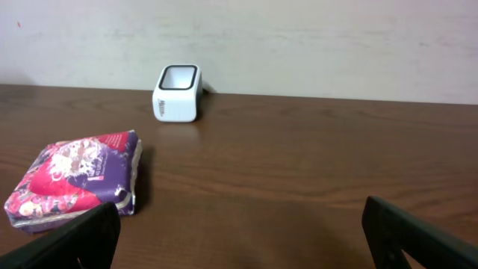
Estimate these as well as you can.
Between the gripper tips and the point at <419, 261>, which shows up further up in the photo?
the gripper tips
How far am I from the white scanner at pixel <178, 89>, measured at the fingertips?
0.407 m
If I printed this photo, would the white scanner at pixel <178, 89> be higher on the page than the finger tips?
yes
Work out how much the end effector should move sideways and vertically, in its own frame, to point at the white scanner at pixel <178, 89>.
left: 0.116 m and down: 0.045 m
